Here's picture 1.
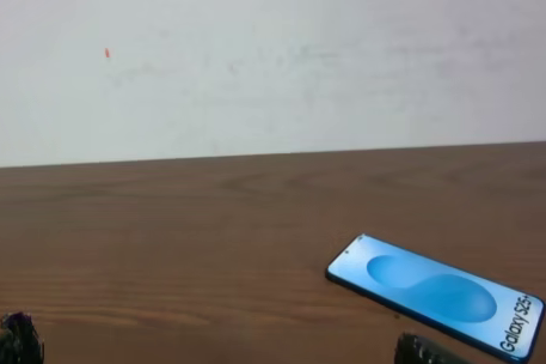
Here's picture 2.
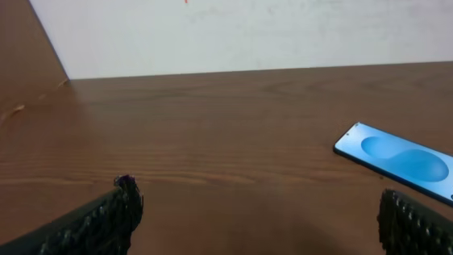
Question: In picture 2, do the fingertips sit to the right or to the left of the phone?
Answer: left

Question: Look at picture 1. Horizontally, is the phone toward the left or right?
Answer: right

